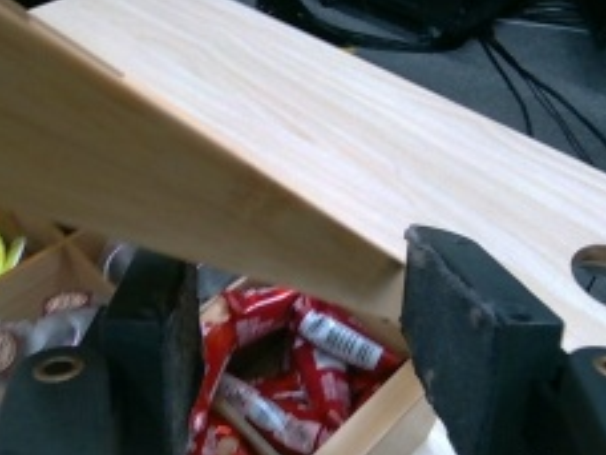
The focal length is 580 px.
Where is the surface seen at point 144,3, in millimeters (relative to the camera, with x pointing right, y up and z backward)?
(-159, 224, -566)

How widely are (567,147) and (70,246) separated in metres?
1.447

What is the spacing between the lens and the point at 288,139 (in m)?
0.417

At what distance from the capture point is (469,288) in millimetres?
79

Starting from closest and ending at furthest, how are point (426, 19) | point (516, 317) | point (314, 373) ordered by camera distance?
1. point (516, 317)
2. point (314, 373)
3. point (426, 19)

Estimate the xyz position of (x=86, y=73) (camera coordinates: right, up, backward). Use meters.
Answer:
(-0.018, 0.013, -0.047)

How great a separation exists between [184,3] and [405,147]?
29.4cm

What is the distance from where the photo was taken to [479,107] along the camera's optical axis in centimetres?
157.0

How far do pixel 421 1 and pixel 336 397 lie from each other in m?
1.686

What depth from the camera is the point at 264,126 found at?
428 mm

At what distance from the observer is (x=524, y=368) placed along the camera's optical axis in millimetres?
72

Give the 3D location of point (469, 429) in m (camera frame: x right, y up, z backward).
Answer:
(0.022, -0.027, -0.078)

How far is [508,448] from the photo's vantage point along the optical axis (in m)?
0.075

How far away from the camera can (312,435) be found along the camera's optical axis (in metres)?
0.205

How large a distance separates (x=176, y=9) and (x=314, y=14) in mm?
1381

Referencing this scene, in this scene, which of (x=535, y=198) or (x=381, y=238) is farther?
(x=535, y=198)

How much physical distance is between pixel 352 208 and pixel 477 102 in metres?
1.332

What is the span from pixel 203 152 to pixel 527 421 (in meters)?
0.051

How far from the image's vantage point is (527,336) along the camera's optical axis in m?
0.071

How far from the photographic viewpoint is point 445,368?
84 millimetres

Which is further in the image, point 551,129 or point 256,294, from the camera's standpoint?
point 551,129

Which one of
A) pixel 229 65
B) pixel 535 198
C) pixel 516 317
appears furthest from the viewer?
pixel 229 65

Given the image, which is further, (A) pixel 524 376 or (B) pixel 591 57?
(B) pixel 591 57
